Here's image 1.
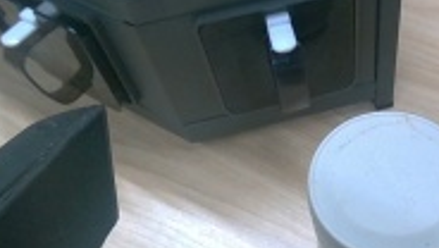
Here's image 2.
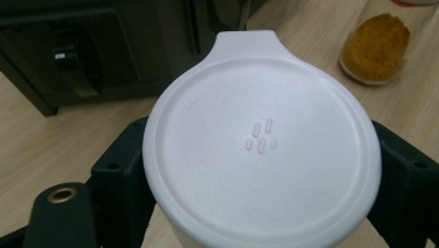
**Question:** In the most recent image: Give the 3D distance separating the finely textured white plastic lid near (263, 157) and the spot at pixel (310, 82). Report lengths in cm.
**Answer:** 2.7

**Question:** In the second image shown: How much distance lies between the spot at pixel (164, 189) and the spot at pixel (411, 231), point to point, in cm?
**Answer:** 6.2

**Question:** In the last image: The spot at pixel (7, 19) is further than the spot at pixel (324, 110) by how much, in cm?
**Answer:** 15.6

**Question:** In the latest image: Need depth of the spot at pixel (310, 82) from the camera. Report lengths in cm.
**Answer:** 8.2

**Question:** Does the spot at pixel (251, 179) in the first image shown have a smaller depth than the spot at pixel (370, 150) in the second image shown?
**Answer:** No.

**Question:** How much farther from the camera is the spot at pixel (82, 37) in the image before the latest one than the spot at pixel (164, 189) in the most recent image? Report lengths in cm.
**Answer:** 29.8

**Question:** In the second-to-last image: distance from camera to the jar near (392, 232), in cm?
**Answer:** 20.4

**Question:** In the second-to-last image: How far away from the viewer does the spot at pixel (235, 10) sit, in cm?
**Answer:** 31.7

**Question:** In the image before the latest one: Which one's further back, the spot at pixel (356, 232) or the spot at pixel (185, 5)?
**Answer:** spot at pixel (185, 5)

